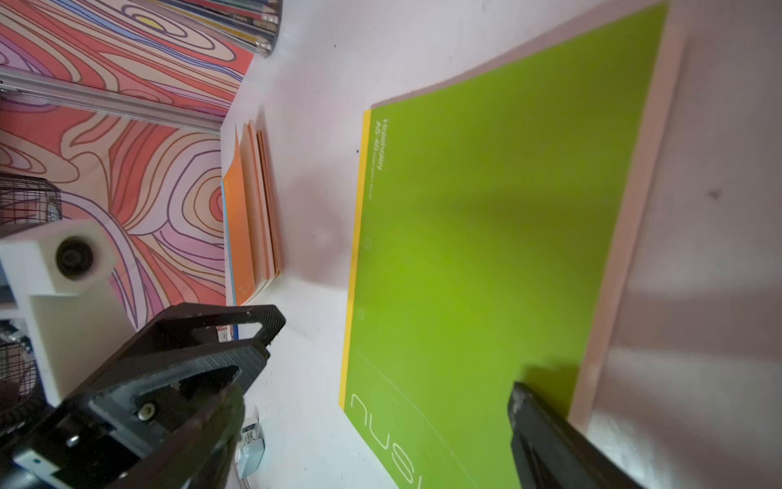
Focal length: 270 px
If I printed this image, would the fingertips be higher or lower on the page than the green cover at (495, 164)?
lower
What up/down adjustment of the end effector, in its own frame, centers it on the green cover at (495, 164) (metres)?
up by 0.064
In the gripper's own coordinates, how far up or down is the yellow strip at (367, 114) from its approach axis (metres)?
up by 0.078
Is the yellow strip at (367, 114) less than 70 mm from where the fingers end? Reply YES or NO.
NO
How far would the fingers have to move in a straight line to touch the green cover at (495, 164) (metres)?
0.098
